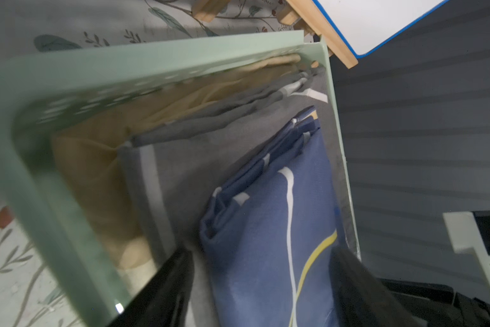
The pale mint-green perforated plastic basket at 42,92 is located 9.3 cm from the end effector's fingertips.
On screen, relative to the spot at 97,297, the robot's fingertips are higher.
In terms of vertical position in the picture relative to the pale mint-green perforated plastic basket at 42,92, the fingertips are further down.
